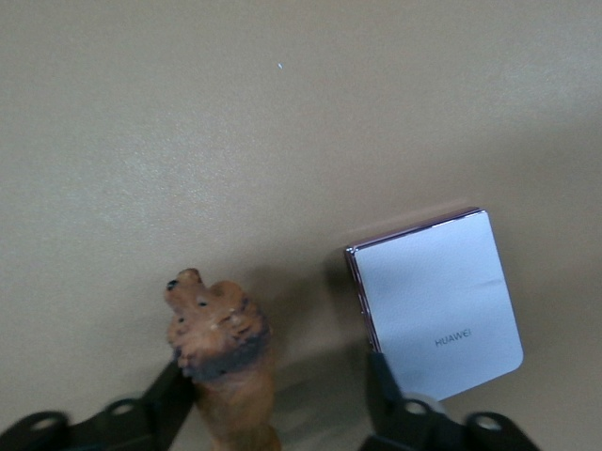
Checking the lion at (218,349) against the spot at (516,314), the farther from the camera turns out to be the spot at (516,314).
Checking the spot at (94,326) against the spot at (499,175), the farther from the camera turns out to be the spot at (499,175).
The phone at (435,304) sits eighteen centimetres from the camera.
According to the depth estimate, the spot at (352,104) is nineteen centimetres from the camera.
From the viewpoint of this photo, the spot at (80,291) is seventeen centimetres away.
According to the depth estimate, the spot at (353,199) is nineteen centimetres from the camera.
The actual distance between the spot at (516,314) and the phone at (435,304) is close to six centimetres.
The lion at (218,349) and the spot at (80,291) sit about nine centimetres from each other.
